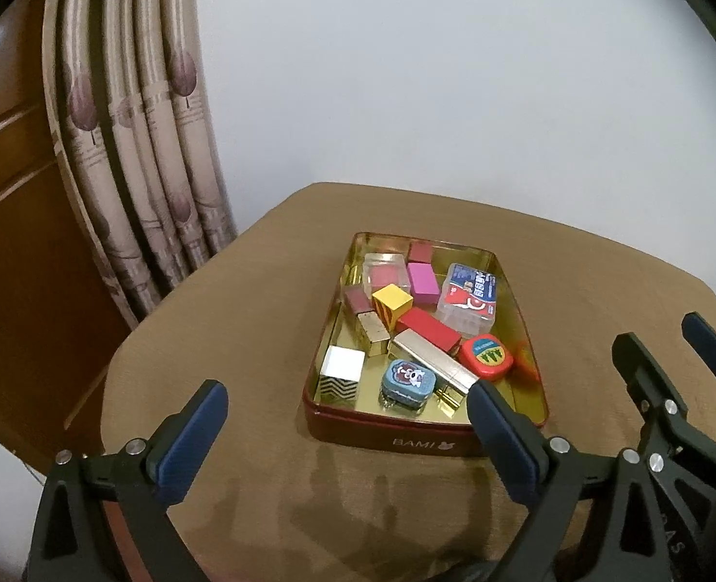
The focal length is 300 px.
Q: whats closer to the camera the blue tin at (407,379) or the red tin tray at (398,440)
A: It's the red tin tray.
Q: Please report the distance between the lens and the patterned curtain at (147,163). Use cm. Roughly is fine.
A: Maybe 55 cm.
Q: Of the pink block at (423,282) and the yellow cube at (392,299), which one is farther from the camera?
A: The pink block is farther.
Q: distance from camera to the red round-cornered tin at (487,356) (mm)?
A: I'd estimate 241 mm.
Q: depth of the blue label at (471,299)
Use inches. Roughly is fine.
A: Roughly 11 in.
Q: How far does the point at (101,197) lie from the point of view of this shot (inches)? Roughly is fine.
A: The camera is 18 in from the point at (101,197).
